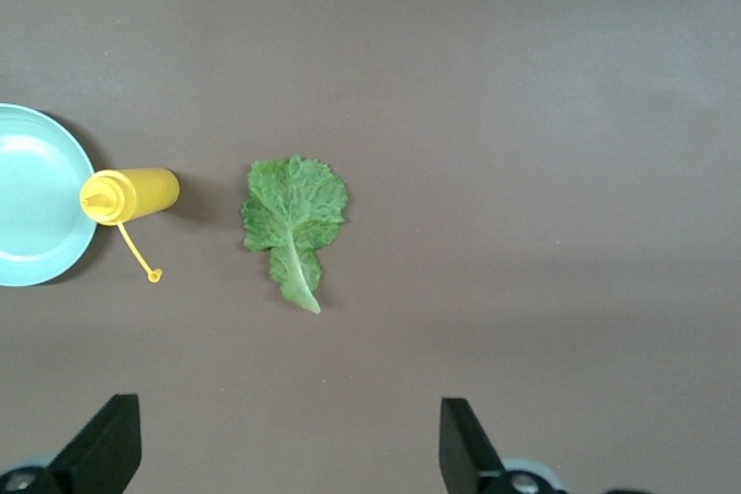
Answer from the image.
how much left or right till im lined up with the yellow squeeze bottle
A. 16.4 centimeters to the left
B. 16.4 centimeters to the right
A

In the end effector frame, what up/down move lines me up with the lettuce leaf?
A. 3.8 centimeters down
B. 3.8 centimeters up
B

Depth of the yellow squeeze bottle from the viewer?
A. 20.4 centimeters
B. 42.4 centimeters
B

